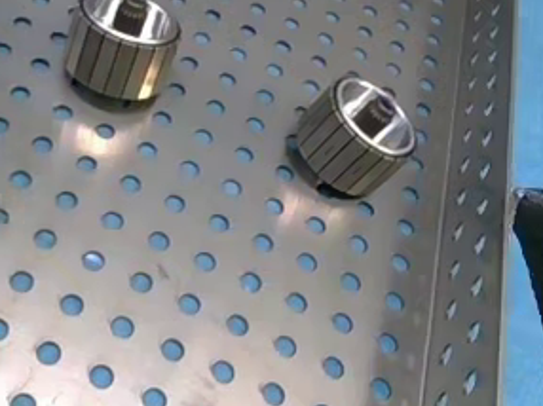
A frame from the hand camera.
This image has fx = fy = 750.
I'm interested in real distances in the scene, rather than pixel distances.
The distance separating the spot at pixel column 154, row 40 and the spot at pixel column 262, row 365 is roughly 4 in.
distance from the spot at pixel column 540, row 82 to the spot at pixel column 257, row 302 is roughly 7 in
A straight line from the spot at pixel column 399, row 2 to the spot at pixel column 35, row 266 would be 8 in long.
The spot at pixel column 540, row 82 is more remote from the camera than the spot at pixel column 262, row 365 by 5 in.
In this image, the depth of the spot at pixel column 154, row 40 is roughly 9 in.
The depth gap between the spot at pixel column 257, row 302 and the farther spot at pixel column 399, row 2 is 5 in.
